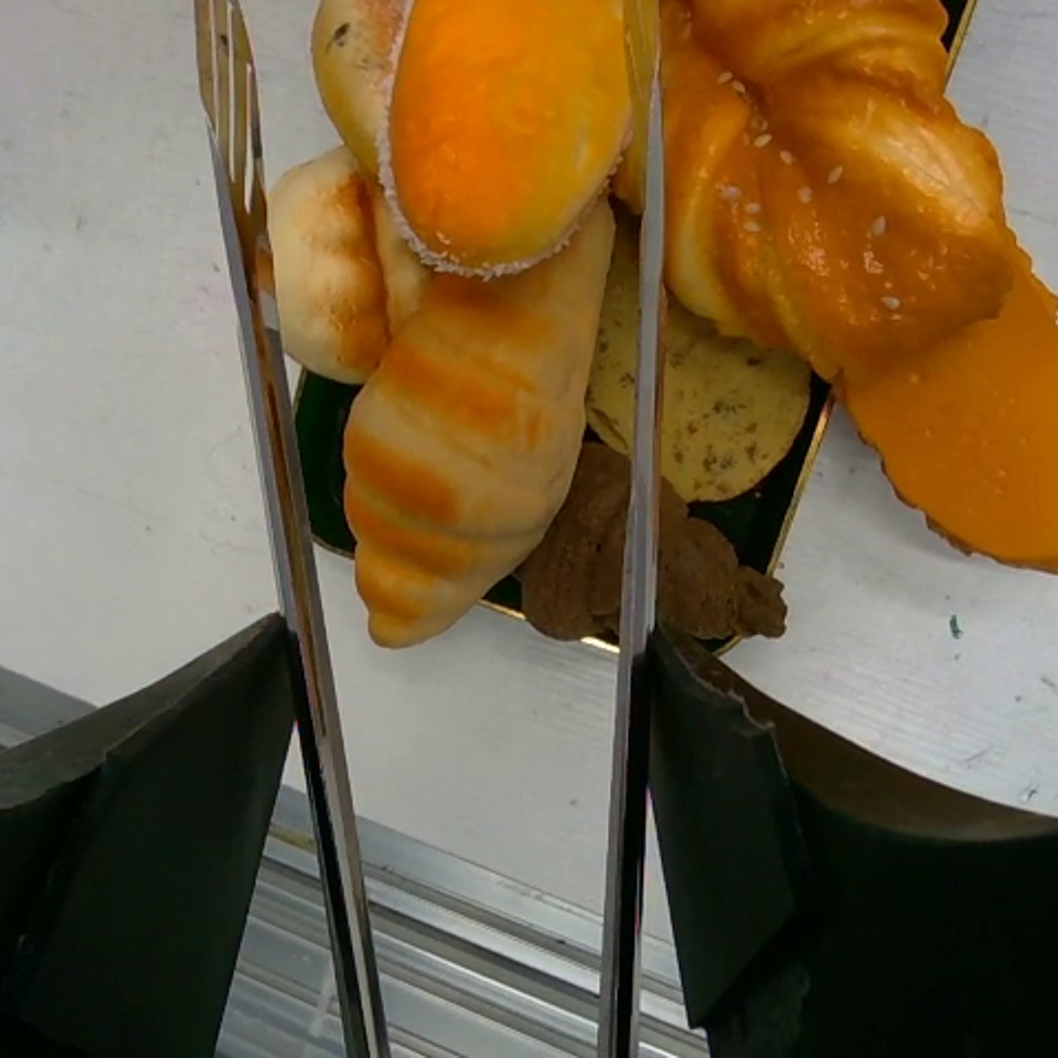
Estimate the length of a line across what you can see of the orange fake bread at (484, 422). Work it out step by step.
True span ~ 6.7 cm
Endpoints: (356, 403), (580, 437)
Span in the image = sqrt((580 - 356)**2 + (437 - 403)**2) = 227 px
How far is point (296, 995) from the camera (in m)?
0.385
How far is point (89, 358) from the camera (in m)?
0.367
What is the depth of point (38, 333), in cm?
37.1
